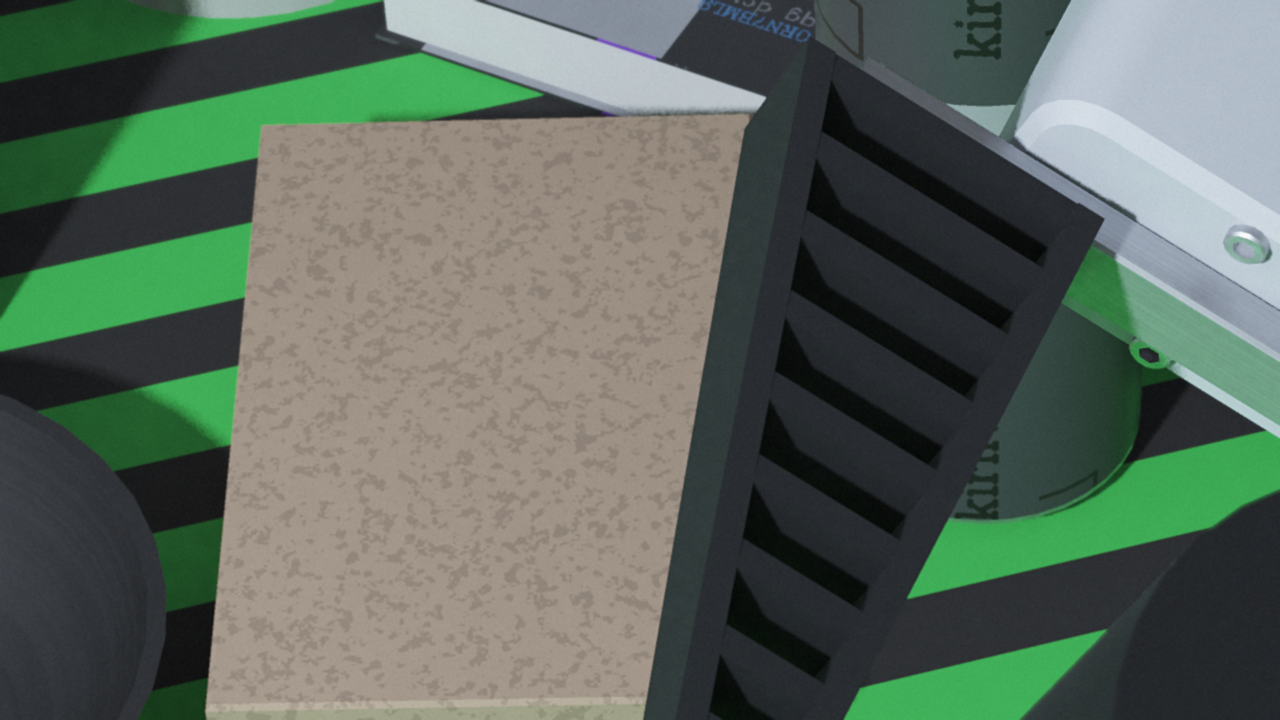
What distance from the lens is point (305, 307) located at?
0.87 meters

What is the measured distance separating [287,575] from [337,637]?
0.052ft

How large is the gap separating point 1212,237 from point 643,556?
0.27m

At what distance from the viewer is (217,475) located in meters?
0.89

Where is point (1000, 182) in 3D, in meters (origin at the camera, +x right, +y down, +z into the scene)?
(0.038, -0.019, 0.558)

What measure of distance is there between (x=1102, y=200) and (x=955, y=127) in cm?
1.8

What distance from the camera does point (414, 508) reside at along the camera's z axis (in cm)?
83.6

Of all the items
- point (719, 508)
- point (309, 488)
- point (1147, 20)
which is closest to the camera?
point (719, 508)

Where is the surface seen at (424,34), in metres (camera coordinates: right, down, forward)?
(-0.040, -0.060, 0.958)

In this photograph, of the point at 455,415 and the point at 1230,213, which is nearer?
the point at 1230,213

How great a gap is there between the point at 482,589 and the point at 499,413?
3.8cm

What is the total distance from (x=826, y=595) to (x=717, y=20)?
0.41 meters

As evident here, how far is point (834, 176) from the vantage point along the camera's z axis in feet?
1.81

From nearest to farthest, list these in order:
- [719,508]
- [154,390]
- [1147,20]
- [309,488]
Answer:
[719,508], [1147,20], [309,488], [154,390]

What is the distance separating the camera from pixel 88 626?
84.4 centimetres

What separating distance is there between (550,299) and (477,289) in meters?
0.01

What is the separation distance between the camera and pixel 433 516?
835 mm

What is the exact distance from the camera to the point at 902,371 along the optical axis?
0.54 m

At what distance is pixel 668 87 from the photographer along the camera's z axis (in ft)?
3.07

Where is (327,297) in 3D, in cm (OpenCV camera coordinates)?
(-5.2, -1.0, 87.0)

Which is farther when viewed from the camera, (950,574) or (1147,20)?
(950,574)

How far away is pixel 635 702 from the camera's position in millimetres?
807

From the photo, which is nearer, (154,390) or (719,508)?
(719,508)
